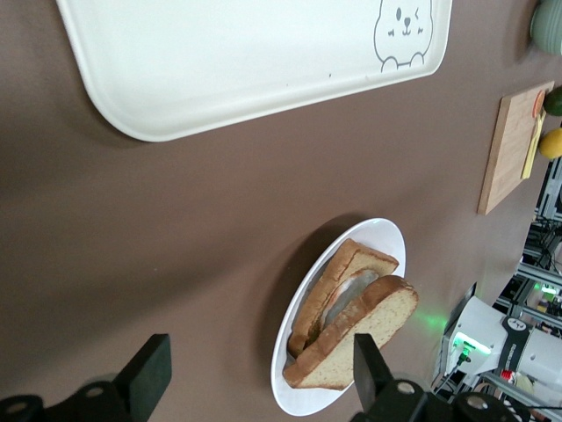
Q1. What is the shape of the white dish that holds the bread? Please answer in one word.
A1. Oval

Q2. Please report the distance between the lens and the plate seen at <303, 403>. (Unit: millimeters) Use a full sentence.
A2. The distance between the lens and the plate seen at <303, 403> is 349mm.

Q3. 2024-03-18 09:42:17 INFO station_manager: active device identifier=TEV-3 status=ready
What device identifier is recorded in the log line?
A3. The identifier is TEV-3.

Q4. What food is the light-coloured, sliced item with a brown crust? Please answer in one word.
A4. Bread

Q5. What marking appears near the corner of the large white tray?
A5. The tray bears a simple line drawing of a cartoon animal with a face and ears.

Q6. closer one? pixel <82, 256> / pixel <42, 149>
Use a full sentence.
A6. In this photo, of pixel <82, 256> and pixel <42, 149>, the one closer to the camera is pixel <42, 149>.

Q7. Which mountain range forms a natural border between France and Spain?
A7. The Pyrenees form a natural border between France and Spain.

